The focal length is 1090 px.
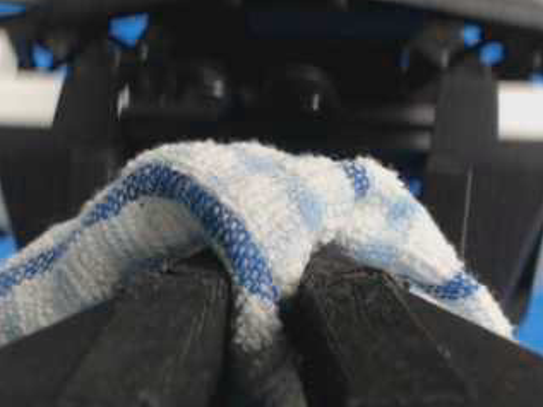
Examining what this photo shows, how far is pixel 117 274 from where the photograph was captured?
13.6 centimetres

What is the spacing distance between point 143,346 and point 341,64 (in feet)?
0.471

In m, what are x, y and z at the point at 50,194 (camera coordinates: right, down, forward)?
(-0.047, -0.002, 0.231)

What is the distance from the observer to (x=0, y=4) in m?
0.681

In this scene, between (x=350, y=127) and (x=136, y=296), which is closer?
(x=136, y=296)

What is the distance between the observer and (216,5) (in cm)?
22.9

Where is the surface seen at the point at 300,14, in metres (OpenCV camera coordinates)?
(0.006, -0.039, 0.227)

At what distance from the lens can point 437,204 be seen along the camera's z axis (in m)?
0.219

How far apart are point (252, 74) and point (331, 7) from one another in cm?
2.8

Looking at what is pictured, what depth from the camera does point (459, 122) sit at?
226 millimetres

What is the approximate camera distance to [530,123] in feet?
0.740

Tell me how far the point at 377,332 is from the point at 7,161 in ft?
0.479

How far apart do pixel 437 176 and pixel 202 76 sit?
0.057 metres

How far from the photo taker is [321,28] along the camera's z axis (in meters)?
0.230

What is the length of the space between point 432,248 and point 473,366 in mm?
42

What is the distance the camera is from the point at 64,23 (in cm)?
24.5

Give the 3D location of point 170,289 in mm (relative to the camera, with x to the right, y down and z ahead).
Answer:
(-11, 9, 117)

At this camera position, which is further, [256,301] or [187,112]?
[187,112]

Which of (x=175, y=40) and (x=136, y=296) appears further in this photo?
(x=175, y=40)

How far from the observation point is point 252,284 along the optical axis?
0.122 metres
